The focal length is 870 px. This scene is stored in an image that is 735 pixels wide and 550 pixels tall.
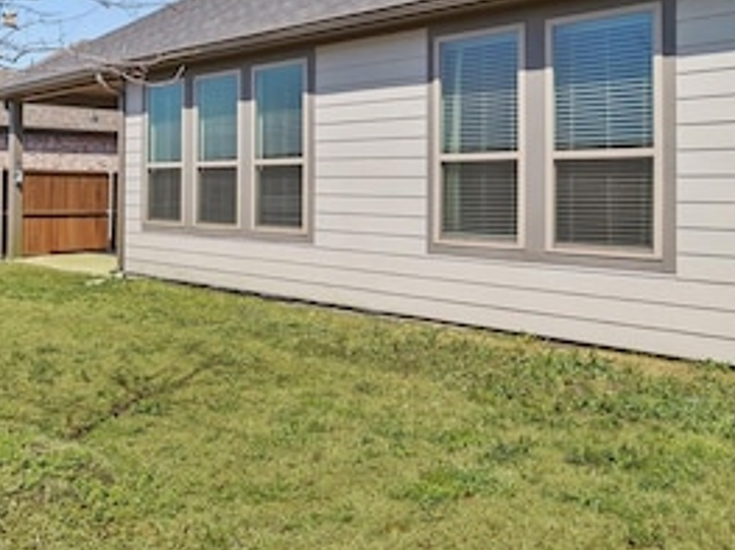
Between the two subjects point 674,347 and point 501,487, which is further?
point 674,347

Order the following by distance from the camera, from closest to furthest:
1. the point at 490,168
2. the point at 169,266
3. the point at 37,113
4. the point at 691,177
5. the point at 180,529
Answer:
1. the point at 180,529
2. the point at 691,177
3. the point at 490,168
4. the point at 169,266
5. the point at 37,113

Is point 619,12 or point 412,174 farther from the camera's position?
point 412,174

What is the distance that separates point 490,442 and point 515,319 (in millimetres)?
2928

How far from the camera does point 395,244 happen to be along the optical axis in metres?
8.42

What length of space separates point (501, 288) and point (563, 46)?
2106mm

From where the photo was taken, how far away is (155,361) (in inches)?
259

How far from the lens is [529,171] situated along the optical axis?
23.8 ft

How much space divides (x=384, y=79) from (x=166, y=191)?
12.8 ft

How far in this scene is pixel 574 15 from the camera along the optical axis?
6.86m

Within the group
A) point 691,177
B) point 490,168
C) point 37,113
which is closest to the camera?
point 691,177

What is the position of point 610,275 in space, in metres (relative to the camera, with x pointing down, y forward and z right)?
(-0.02, 6.93, 1.87)

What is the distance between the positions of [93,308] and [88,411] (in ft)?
13.4

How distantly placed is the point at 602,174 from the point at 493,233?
1.14 metres

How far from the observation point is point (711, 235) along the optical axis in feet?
21.0

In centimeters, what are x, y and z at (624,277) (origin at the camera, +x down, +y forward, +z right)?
(0, 685, 196)

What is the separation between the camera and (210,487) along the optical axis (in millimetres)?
3944

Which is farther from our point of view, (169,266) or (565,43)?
(169,266)

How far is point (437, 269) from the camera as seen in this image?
8.10m

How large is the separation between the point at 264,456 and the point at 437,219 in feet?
13.4

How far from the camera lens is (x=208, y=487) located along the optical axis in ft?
12.9

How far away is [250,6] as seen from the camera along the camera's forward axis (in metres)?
10.4

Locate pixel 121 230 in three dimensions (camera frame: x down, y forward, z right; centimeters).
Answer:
(-63, 1175, -340)
